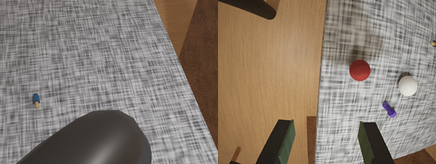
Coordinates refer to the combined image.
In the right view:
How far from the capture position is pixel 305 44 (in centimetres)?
91.3

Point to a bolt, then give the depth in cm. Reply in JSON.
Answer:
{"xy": [389, 109], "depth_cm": 25.7}

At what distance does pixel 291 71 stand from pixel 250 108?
512 millimetres

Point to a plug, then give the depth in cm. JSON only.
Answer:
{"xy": [435, 44], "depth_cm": 22.7}

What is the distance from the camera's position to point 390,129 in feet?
0.979

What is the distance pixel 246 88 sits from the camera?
3.108 ft

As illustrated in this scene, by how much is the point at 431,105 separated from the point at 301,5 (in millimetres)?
931

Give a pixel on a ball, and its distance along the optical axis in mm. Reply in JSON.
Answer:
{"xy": [359, 70], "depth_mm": 197}

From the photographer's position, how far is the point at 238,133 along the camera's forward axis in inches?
42.25

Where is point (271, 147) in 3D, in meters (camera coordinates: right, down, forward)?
(-0.033, 0.039, 0.068)

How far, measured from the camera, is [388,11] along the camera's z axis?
204mm

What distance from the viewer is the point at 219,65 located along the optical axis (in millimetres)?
848

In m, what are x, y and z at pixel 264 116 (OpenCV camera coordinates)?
(-0.545, 0.297, 1.050)

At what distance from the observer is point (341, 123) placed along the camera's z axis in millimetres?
266

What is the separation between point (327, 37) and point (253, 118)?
44.96 inches

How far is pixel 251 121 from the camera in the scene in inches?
41.38
